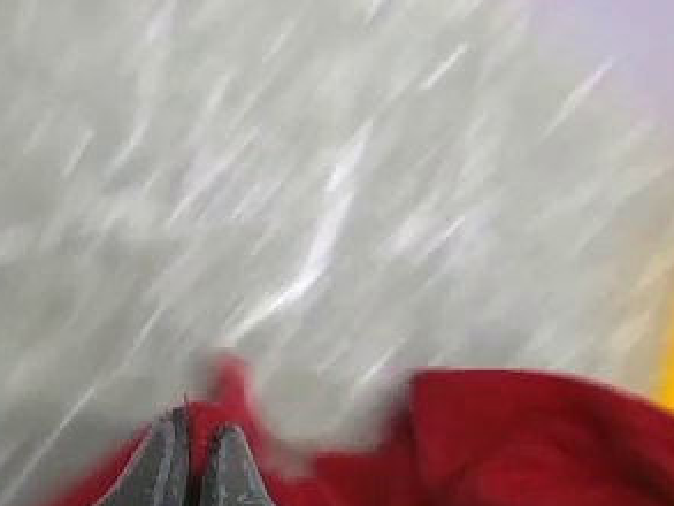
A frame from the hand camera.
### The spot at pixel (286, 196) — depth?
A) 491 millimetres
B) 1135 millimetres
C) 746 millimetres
A)

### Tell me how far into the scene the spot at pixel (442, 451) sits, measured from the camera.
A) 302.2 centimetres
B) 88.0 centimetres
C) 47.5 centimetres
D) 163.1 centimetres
C)

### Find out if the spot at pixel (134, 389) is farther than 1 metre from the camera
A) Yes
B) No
B)

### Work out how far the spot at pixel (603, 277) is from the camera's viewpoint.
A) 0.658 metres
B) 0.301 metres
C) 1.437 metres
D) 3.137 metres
A)

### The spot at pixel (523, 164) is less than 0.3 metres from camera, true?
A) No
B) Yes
A)

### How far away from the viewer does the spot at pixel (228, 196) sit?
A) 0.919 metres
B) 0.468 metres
B)

